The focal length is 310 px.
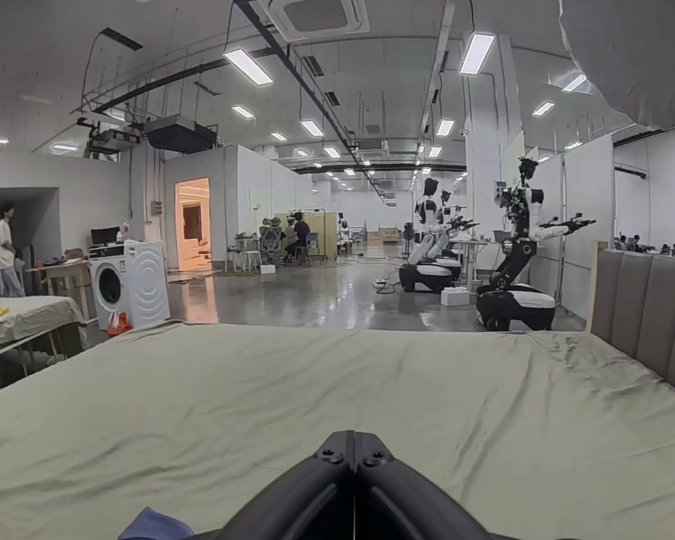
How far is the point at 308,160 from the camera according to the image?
848.1 cm

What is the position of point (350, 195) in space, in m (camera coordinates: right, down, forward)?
(0.339, -1.989, 8.247)

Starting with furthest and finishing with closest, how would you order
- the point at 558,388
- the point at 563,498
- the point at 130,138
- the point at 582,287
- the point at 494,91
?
the point at 130,138 > the point at 494,91 > the point at 582,287 > the point at 558,388 > the point at 563,498

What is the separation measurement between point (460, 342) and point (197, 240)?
7.953m

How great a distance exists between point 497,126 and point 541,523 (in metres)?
6.838

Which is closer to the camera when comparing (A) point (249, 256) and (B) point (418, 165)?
(A) point (249, 256)

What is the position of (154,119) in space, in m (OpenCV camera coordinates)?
(-4.793, -4.048, 6.870)

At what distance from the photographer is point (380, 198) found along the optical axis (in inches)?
318.38

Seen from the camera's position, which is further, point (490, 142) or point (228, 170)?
point (228, 170)

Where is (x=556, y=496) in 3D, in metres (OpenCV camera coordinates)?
(0.323, 0.325, 0.303)

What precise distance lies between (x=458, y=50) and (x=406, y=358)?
741.8 centimetres

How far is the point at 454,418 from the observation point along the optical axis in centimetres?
55.9

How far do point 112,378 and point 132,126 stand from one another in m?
7.567

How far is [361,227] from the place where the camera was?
8.253 meters

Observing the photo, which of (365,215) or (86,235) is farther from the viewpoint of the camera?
(365,215)

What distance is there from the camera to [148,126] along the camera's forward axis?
5.811 meters

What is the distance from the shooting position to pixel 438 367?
0.820 m

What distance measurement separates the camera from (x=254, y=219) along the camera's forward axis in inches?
308.50

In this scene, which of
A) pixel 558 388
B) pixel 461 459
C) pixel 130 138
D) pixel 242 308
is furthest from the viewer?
pixel 130 138

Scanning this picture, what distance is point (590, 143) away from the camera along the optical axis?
7.236ft

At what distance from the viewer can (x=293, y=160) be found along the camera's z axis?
8469 millimetres

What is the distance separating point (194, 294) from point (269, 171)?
475.5 centimetres

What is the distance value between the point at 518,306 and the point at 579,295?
39.96 inches
